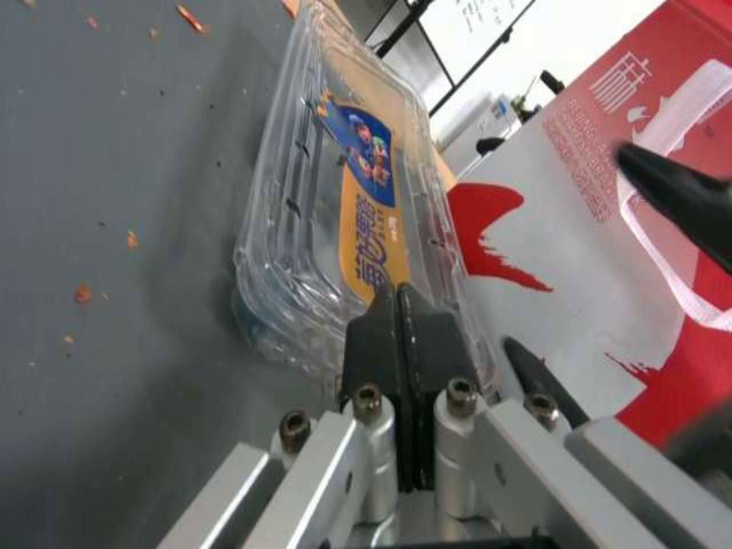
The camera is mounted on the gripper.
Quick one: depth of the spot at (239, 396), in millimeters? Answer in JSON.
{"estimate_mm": 126}
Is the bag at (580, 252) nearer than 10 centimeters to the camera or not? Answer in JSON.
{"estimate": false}
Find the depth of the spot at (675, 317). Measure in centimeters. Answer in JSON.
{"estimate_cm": 27.8}
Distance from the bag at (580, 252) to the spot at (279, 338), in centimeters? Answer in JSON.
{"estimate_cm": 28.0}
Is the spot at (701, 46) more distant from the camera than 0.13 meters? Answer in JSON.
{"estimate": true}
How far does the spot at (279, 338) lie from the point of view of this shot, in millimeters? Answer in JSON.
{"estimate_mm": 144}
